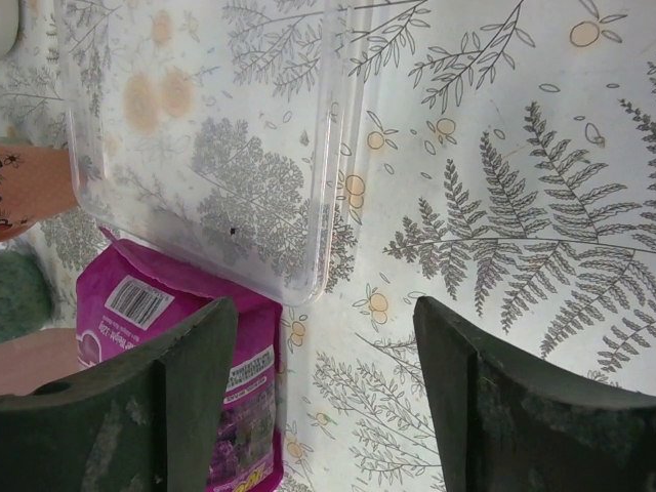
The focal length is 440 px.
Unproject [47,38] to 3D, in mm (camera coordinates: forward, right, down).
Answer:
(356, -227, -168)

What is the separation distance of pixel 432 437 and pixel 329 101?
0.176 m

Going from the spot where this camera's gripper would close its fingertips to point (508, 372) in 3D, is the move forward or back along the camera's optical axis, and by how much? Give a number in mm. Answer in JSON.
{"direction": "back", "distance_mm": 68}

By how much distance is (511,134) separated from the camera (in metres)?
0.171

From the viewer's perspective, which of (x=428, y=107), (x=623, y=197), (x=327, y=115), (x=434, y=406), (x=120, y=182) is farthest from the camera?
(x=120, y=182)

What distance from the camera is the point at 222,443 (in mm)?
246

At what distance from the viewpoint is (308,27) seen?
0.696ft

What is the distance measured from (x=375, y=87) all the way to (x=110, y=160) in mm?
237

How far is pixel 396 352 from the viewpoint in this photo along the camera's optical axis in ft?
0.741

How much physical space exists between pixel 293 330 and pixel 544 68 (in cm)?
18.6

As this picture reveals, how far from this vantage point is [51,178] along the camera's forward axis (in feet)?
1.129

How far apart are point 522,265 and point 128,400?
15.6 centimetres

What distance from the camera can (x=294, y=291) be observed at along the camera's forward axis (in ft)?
0.844

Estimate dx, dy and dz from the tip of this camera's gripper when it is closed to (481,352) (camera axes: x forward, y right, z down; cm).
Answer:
(-5.6, 3.3, 0.2)

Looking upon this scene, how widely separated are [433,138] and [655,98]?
7.7cm

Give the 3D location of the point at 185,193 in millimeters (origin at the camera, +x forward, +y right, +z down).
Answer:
(296, -96, -35)

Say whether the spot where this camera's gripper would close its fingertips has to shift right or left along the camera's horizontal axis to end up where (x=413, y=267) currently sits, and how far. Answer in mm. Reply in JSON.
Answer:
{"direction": "right", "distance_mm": 41}

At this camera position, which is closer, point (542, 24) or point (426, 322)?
point (426, 322)

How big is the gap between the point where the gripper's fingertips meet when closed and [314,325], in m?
0.110

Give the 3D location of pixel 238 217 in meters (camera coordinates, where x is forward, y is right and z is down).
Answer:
(0.271, -0.055, -0.017)

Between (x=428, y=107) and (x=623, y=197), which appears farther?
(x=428, y=107)

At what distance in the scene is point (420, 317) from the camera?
14.2 centimetres

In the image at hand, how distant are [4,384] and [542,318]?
0.401 meters

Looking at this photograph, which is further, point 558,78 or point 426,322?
point 558,78

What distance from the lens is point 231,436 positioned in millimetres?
250

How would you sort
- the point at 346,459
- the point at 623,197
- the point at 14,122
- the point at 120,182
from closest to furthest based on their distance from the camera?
the point at 623,197 < the point at 346,459 < the point at 120,182 < the point at 14,122

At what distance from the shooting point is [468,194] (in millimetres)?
186
